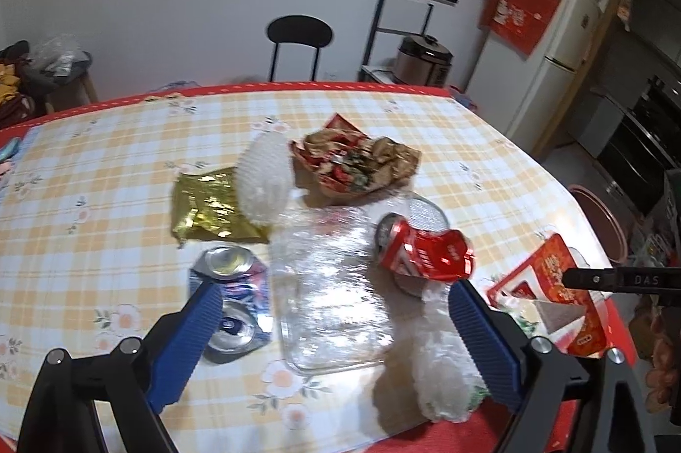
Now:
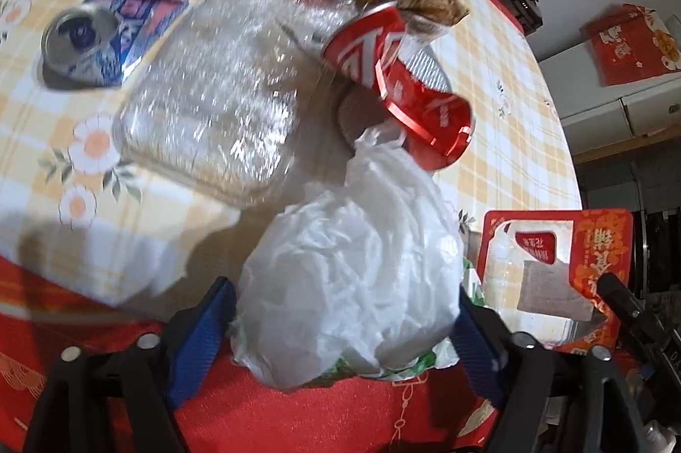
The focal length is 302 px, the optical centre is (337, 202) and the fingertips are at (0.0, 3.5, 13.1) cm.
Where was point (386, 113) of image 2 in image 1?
[428, 279]
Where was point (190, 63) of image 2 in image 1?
[302, 306]
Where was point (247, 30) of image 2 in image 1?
[318, 267]
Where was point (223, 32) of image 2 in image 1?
[306, 276]
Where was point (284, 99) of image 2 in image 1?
[370, 297]
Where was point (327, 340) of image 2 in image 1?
[467, 377]
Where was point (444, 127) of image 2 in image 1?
[457, 260]
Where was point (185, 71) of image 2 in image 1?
[303, 312]
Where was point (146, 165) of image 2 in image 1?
[321, 373]
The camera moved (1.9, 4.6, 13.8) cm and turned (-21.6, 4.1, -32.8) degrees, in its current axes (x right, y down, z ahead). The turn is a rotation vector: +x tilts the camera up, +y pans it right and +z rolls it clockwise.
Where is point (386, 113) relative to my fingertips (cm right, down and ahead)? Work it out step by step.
In image 1: (428, 279)
Lens distortion: too large to triangulate
Depth: about 14.1 cm
Right of the camera: about 2.4 cm
Down from the camera: about -4.3 cm
From the fingertips = (right, down, depth) - fingertips = (2.4, -4.3, 14.1) - (0.0, 3.5, 13.1) = (2.4, -7.8, 1.0) cm
Between the fingers? no
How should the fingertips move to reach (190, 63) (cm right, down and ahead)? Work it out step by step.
In image 1: (302, 306)
Lens distortion: too large to triangulate
Depth: about 14.5 cm
Right of the camera: about -8.4 cm
Down from the camera: about -8.0 cm
From the fingertips = (right, down, depth) - fingertips = (-8.4, -8.0, 14.5) - (0.0, 3.5, 13.1) = (-8.4, -11.5, 1.4) cm
Between the fingers? no
